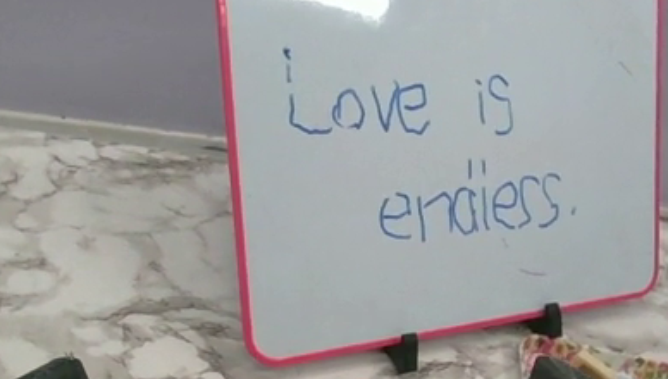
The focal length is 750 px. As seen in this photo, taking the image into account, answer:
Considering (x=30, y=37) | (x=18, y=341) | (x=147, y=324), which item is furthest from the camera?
(x=30, y=37)

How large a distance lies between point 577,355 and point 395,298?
0.18 meters

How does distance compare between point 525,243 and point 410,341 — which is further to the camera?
point 525,243

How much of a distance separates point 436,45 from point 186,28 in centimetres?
23.7

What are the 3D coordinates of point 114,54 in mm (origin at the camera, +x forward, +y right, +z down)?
(709, -202, -123)

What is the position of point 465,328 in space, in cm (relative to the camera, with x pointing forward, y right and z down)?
(61.9, 11.1, 11.7)

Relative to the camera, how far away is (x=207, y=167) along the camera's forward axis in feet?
2.39

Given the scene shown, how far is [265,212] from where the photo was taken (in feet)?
1.78

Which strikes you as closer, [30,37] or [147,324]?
[147,324]

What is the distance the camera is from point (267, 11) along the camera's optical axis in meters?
0.54

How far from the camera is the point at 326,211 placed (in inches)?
22.14

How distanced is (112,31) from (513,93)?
35.9cm

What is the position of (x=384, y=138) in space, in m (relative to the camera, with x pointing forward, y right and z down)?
(0.582, 0.039, -0.038)

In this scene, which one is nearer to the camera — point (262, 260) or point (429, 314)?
point (262, 260)

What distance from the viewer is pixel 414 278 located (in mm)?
595

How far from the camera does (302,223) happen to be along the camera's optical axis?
21.82 inches

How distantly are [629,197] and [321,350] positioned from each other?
1.089 feet

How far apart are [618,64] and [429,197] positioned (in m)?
0.23

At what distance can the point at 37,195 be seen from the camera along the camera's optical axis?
2.123 feet

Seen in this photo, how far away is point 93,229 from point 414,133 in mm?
279

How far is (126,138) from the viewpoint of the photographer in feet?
2.41

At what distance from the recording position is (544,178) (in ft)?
2.13

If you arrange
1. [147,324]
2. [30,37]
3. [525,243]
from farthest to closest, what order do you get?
1. [30,37]
2. [525,243]
3. [147,324]
